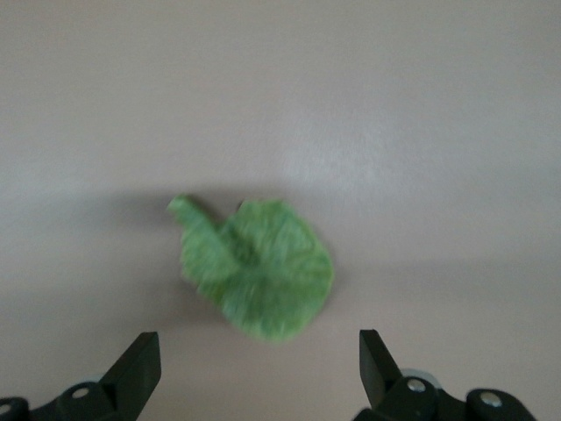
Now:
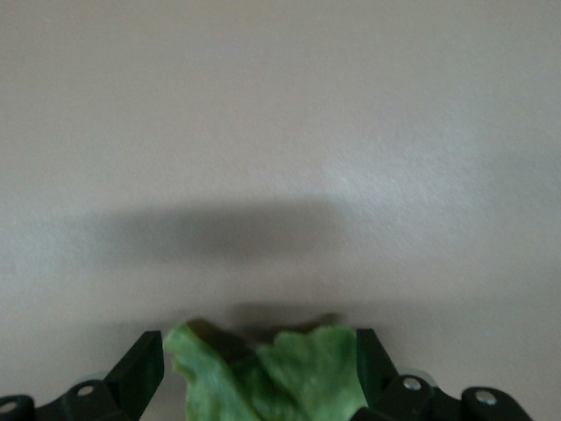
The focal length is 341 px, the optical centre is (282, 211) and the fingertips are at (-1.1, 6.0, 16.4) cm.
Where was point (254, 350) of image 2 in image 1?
[227, 216]
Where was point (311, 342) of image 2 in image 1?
[263, 204]
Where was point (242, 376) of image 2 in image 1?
[219, 229]
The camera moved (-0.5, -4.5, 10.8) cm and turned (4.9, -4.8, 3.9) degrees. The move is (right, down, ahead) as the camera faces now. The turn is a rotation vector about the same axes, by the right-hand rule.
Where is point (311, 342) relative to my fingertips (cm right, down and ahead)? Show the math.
In image 1: (263, 204)
Lens distortion: small
Corrected for the turn = (263, 204) rotated by (-4.9, 4.8, -3.9) degrees = (292, 234)
Disparity in y = 234 - 342 = -108 px
Pixels from centre = 234 - 211 = 23 px
Depth = (focal length * move down - pixels from centre * move ahead) / disparity = (341 * (-4.5) - 23 * 10.8) / (-108) = (-1534.5 - 248.4) / (-108) = -1782.9 / (-108) = 16.5 cm
Right of the camera = (x - centre x) * depth / focal length = (311 - 282) * 16.5 / 341 = 1.4 cm
Down from the camera = (y - centre y) * depth / focal length = (342 - 211) * 16.5 / 341 = 6.3 cm
From the fingertips = (right, down, depth) - fingertips = (1.4, 6.3, 16.5) - (-1.1, 6.0, 16.4) = (2.5, 0.3, 0.1) cm
Between the fingers? maybe
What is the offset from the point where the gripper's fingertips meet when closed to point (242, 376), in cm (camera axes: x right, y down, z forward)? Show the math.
In image 1: (219, 229)
Lens distortion: small
Corrected for the turn = (219, 229) rotated by (-4.9, 4.8, -3.9) degrees = (250, 261)
Disparity in y = 261 - 376 = -115 px
Pixels from centre = 261 - 211 = 50 px
Depth = (focal length * move down - pixels from centre * move ahead) / disparity = (341 * (-4.5) - 50 * 10.8) / (-115) = (-1534.5 - 540) / (-115) = -2074.5 / (-115) = 18.0 cm
Right of the camera = (x - centre x) * depth / focal length = (242 - 282) * 18.0 / 341 = -2.1 cm
Down from the camera = (y - centre y) * depth / focal length = (376 - 211) * 18.0 / 341 = 8.7 cm
From the fingertips = (right, down, depth) - fingertips = (-2.1, 8.7, 18.0) - (-1.1, 6.0, 16.4) = (-1.0, 2.7, 1.6) cm
Between the fingers? no
